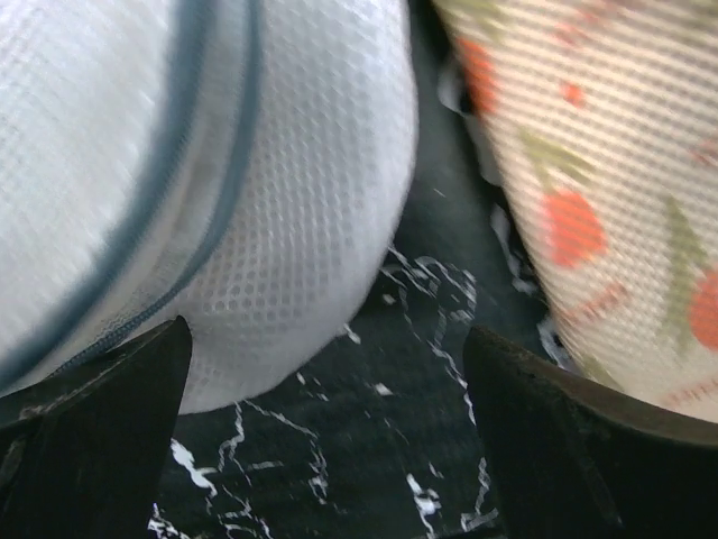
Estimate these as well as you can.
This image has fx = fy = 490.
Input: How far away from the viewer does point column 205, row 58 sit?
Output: 108 mm
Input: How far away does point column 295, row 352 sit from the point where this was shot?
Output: 145 mm
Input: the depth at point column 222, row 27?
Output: 111 mm
